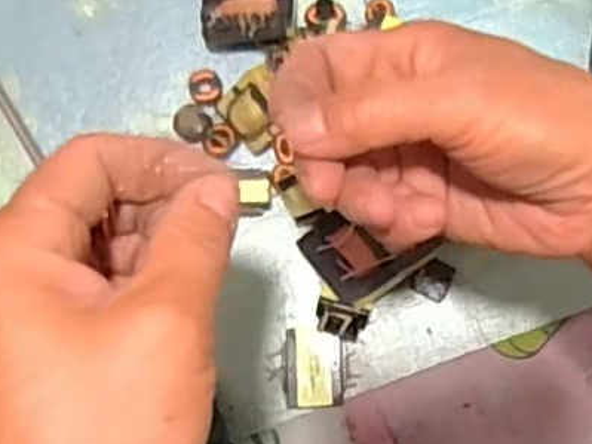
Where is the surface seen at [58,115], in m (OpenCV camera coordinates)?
(-0.129, -0.060, 0.498)

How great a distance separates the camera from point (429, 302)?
0.462 metres

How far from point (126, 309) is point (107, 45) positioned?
319 millimetres

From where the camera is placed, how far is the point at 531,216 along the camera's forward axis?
0.287 metres

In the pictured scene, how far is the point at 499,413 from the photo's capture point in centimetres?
45.0

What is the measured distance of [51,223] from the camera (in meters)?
0.227

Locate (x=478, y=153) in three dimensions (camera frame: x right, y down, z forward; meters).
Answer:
(0.056, -0.021, 0.260)

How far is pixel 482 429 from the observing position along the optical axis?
0.450 m

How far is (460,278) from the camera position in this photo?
1.509ft

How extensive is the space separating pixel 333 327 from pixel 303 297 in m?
0.031

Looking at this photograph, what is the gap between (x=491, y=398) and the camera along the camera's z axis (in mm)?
452

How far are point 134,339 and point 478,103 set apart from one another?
11.8 cm

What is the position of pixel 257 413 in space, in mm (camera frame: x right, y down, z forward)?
(-18, 98, 466)

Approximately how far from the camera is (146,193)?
25.7cm

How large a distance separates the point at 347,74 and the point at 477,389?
222 mm

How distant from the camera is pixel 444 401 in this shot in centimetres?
45.5
